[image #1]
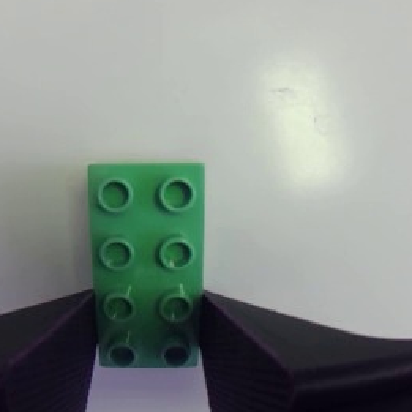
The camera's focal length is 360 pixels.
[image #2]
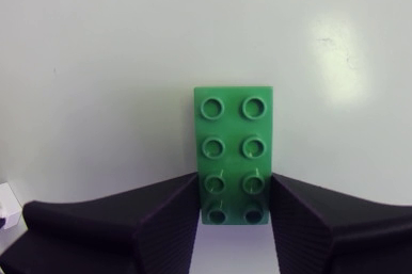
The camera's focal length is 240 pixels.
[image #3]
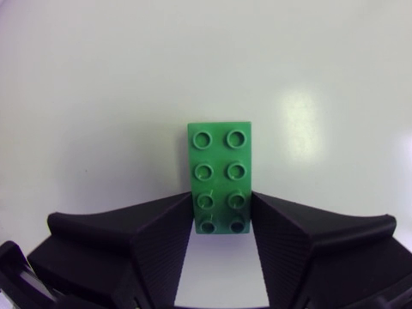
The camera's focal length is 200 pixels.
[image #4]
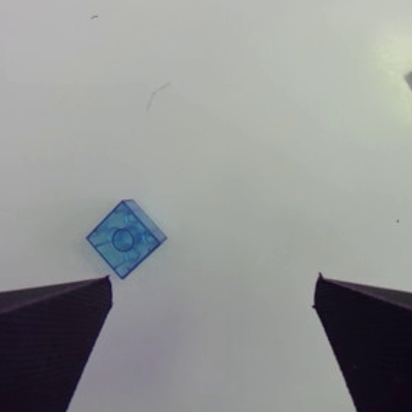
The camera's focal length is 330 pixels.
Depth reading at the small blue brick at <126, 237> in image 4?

From where the picture was taken, the small blue brick at <126, 237> in image 4 is about 6.7 inches away.

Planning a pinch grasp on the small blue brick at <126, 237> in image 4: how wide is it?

The real-world width of the small blue brick at <126, 237> in image 4 is close to 1.3 inches.

